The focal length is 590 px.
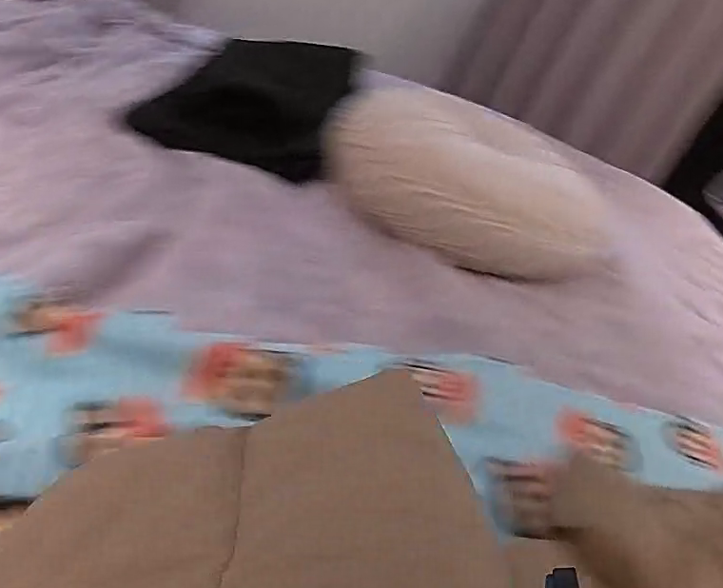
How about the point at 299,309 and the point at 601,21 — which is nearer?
the point at 299,309

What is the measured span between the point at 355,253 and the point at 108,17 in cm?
90.5

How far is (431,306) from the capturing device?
54.4 cm

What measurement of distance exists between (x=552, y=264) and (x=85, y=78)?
761 mm

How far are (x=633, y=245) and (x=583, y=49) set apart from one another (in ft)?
3.018

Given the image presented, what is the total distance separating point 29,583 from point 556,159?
79.4cm

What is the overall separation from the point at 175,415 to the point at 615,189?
3.527 ft

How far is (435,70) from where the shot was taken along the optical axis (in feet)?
5.482

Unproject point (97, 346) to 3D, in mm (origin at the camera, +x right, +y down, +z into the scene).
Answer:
(-177, 24, 364)

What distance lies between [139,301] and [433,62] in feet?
4.727

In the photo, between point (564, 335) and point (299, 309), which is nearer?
point (299, 309)

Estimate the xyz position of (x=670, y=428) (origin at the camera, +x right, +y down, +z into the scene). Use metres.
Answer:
(0.295, 0.123, 0.497)

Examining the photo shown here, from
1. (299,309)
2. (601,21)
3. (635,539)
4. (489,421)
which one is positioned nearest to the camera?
(635,539)

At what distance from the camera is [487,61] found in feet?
5.161

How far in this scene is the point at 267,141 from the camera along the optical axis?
28.50 inches

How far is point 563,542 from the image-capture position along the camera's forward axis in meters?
0.304

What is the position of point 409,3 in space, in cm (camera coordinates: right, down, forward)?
(8.3, -85.6, 157.7)

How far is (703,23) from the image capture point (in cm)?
143.2

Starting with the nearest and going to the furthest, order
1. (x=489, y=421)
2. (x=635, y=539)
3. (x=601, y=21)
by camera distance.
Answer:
(x=635, y=539) < (x=489, y=421) < (x=601, y=21)

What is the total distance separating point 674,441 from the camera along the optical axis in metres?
0.480

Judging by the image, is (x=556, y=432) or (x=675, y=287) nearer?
(x=556, y=432)

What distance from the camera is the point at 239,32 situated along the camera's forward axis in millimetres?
1641

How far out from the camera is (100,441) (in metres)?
0.316
